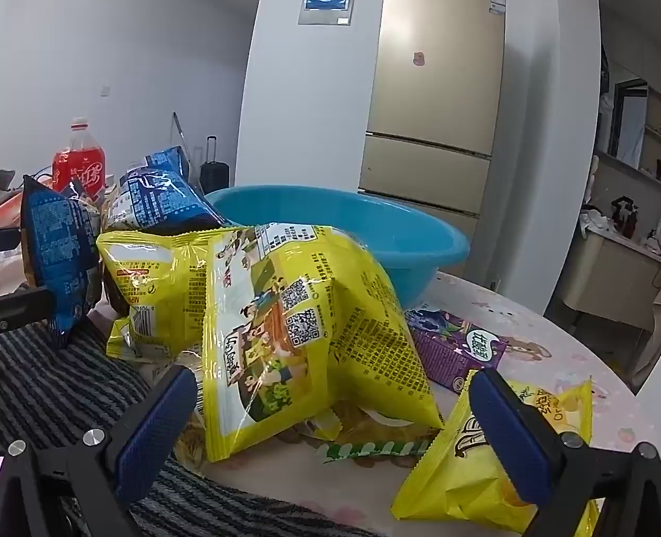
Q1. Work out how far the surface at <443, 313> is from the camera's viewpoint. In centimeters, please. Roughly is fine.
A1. 31

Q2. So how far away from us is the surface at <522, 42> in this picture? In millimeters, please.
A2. 1253

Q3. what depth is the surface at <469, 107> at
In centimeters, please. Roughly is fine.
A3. 108

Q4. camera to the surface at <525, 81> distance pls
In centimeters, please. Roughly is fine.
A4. 134

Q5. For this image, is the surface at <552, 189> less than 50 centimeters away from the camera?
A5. no

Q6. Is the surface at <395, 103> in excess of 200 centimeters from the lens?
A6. no

